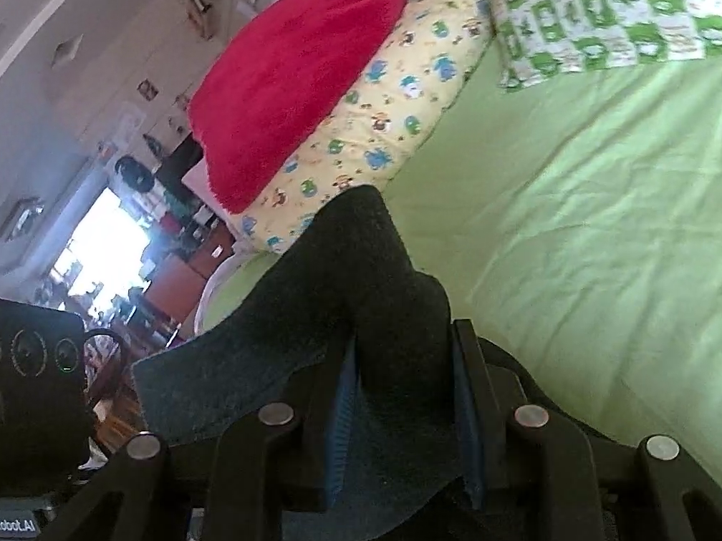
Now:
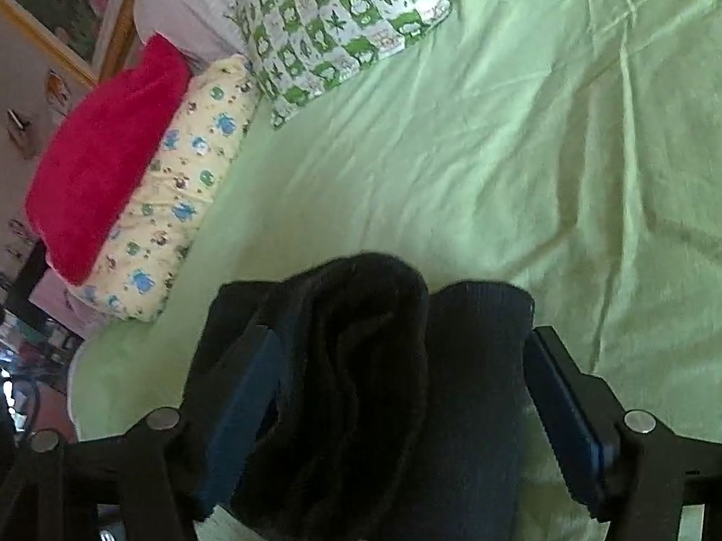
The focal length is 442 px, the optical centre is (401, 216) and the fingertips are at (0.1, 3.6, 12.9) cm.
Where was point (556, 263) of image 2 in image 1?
out of view
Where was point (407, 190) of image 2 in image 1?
[711, 298]
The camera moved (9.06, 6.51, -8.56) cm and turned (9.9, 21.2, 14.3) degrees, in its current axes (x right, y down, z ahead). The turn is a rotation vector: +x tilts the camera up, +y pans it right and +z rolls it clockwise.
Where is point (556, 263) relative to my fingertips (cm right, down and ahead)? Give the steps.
Same point in image 1: out of view, so can't triangulate
Depth by eye ≈ 19.4 cm
Right of the camera ≈ 7.1 cm
Down from the camera ≈ 2.2 cm
Offset = (right, down, depth) - fingertips = (7.1, 2.2, 19.4) - (0.1, 3.6, 12.9) = (7.0, -1.4, 6.5) cm
Would closing now pinch that exact spot? no
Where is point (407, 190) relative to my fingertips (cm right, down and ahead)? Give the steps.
Same point in image 1: (711, 298)
Lens distortion: too large to triangulate
Depth by eye ≈ 31.8 cm
Right of the camera = (x - centre x) × depth / focal length = (407 - 401) × 31.8 / 442 = 0.4 cm
Down from the camera = (y - centre y) × depth / focal length = (190 - 216) × 31.8 / 442 = -1.9 cm
Offset = (right, down, depth) - fingertips = (0.4, -1.9, 31.8) - (0.1, 3.6, 12.9) = (0.3, -5.5, 18.9) cm
Would closing now pinch that exact spot? no
